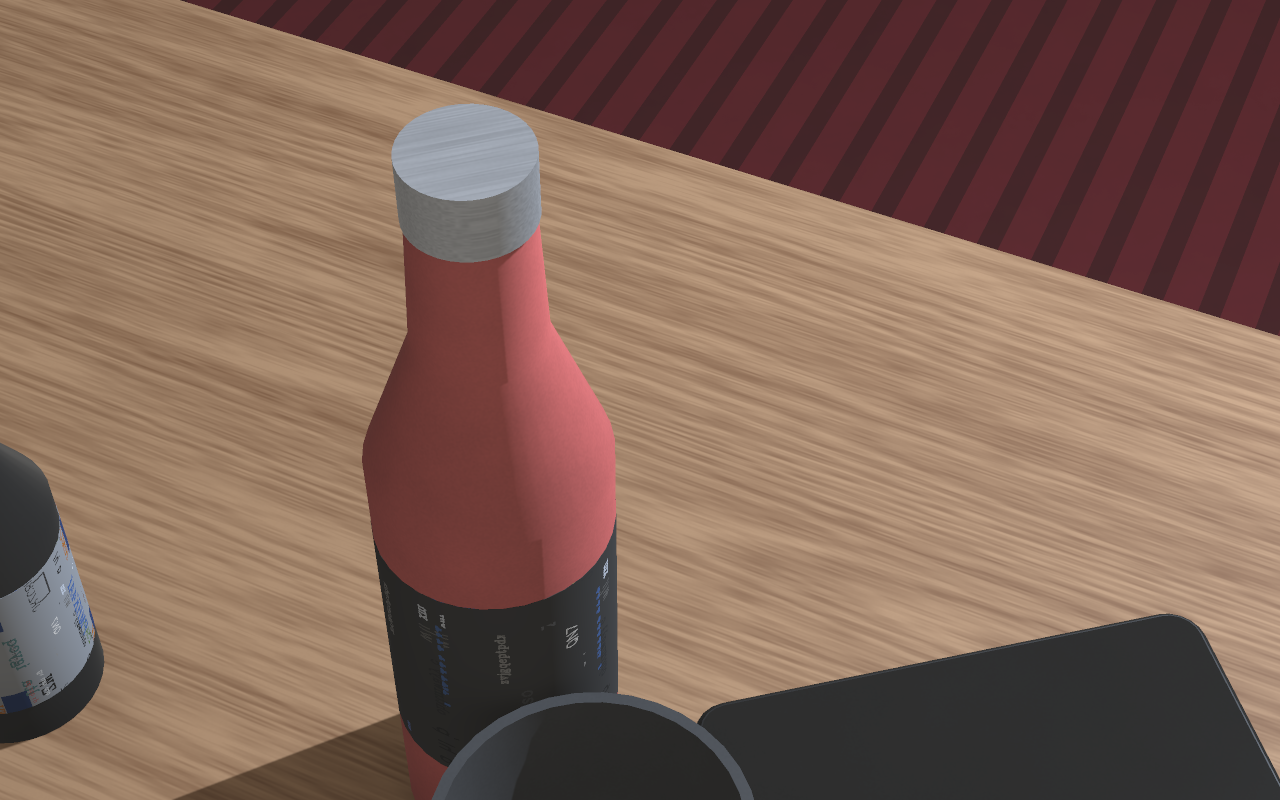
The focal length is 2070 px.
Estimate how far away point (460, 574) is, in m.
0.479
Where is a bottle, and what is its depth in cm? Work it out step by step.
Pixel: (485, 454)
Opposite edges: (362, 463), (611, 427)
Size in the image = sqrt((611 - 362)^2 + (463 - 427)^2) = 252 px
True size ≈ 5.9 cm
Distance from the camera = focal length * true size / size in the image = 2070 * 5.9 / 252 = 48.5 cm
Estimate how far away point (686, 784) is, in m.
0.523
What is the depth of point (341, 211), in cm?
75.0
